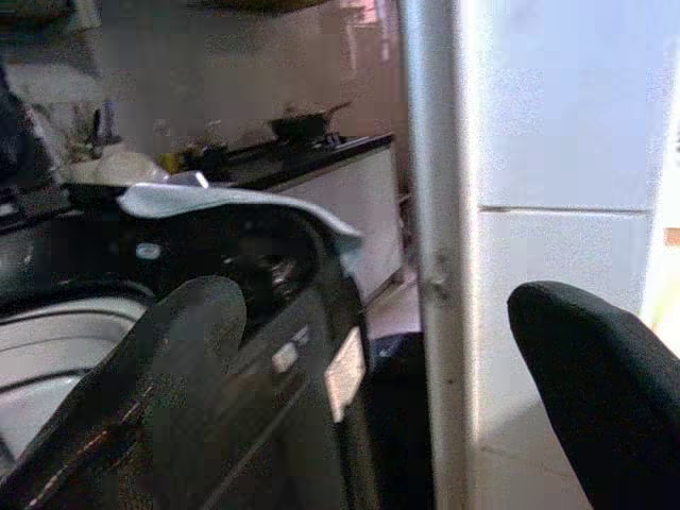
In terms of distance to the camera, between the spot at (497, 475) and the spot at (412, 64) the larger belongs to the spot at (497, 475).
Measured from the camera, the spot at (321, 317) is 320 millimetres away.
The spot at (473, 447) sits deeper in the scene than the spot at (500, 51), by 145 millimetres.
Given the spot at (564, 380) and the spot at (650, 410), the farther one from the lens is the spot at (564, 380).
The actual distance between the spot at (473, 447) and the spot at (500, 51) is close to 375 millimetres.
